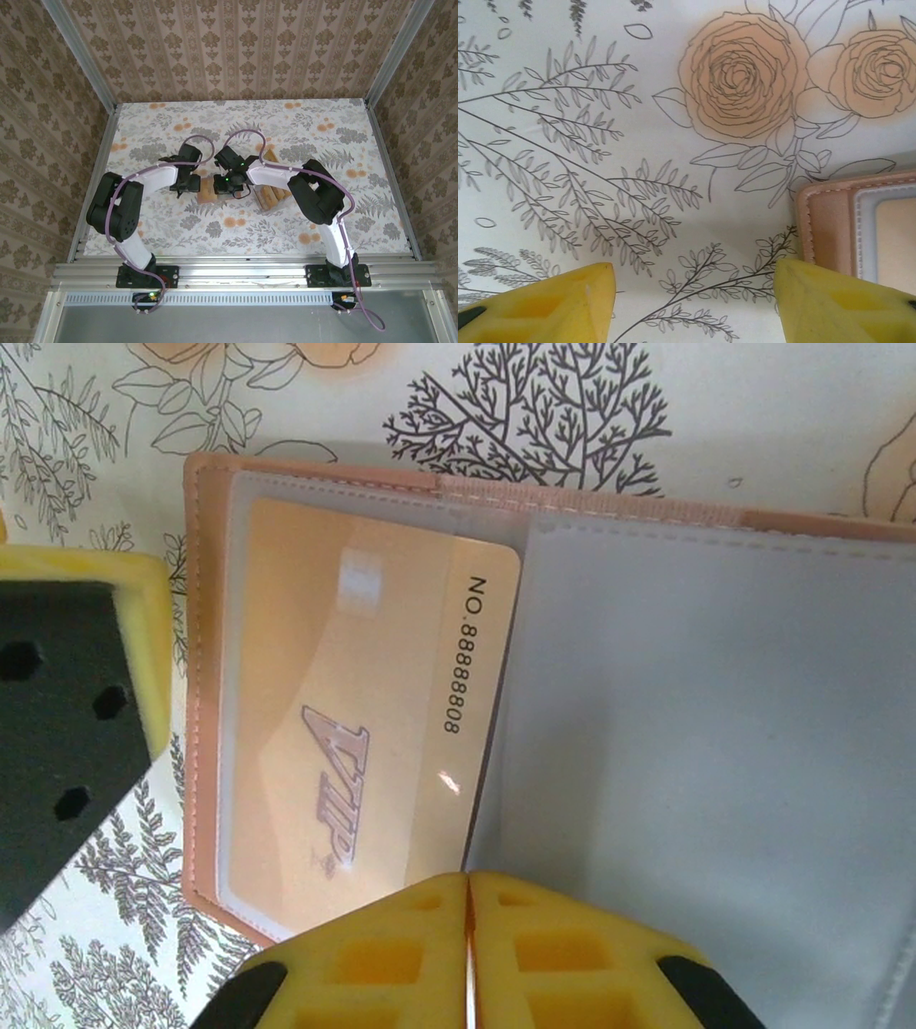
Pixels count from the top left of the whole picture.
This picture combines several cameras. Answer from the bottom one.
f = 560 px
distance from the card holder @ <671, 743> to the point at <404, 921> (inches):
1.7
the card holder @ <671, 743> range from camera (inches):
3.1
lens-to-point at <404, 921> distance (inches):
2.8
the point at <740, 541> observed depth (inches):
2.8
depth to the point at <441, 878> (inches):
3.4
the point at <95, 496> to the point at <892, 883> depth separation (inches):
2.4
